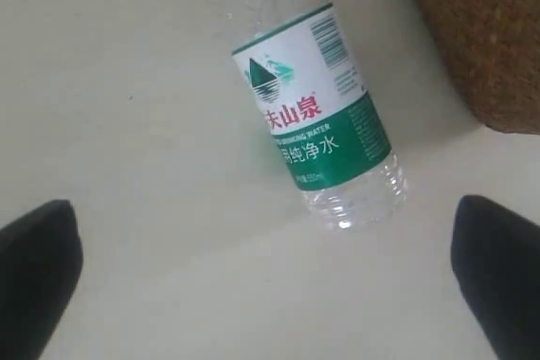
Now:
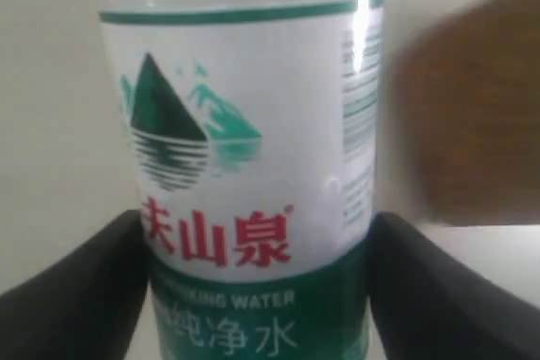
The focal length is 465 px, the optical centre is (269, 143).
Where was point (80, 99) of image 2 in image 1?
[48, 19]
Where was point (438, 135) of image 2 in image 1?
[491, 46]
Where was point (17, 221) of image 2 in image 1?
[0, 155]
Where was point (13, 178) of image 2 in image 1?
out of view
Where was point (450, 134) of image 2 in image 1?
[505, 46]
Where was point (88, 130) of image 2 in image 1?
[61, 54]
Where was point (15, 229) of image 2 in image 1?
[0, 163]
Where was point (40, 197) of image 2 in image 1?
[20, 130]
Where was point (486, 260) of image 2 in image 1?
out of view
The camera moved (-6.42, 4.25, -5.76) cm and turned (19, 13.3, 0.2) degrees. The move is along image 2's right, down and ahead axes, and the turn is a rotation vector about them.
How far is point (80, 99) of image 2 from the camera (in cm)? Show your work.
Match in image 1: (48, 19)
Lens distortion: small
Without the rotation = (48, 19) rotated by (-19, -13.3, -0.2) degrees = (-93, 171)
Disparity in x = -93 - 80 = -173 px
Pixels from centre = -93 - 269 = -362 px
Depth = (focal length × move right - pixels from centre × move ahead) / disparity = (465 × (-6.42) - (-362) × (-5.76)) / (-173) = (-2985.3 - 2085.12) / (-173) = -5070.42 / (-173) = 29.3 cm
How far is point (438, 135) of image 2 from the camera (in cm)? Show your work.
Match in image 1: (491, 46)
Lens distortion: small
Without the rotation = (491, 46) rotated by (-19, -13.3, -0.2) degrees = (367, 203)
Disparity in x = 367 - 438 = -71 px
Pixels from centre = 367 - 269 = 98 px
Depth = (focal length × move right - pixels from centre × move ahead) / disparity = (465 × (-6.42) - 98 × (-5.76)) / (-71) = (-2985.3 - (-564.48)) / (-71) = -2420.82 / (-71) = 34.1 cm
